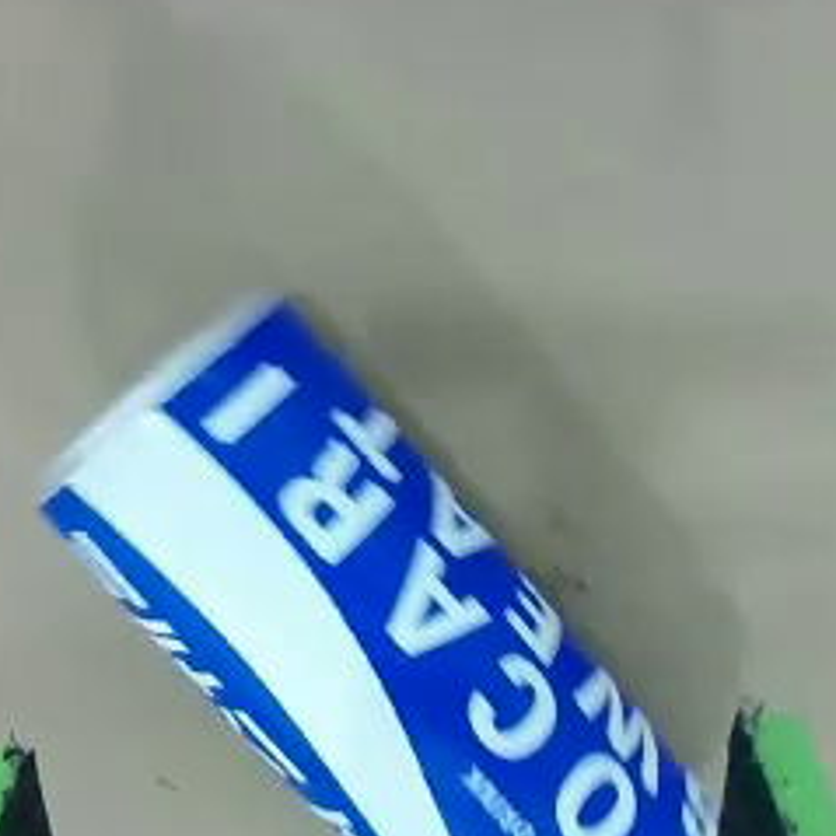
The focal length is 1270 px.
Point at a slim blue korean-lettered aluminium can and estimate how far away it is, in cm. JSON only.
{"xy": [250, 501], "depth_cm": 17.2}
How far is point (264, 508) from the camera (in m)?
0.173
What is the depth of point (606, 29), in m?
0.208
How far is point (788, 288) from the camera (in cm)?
21.3
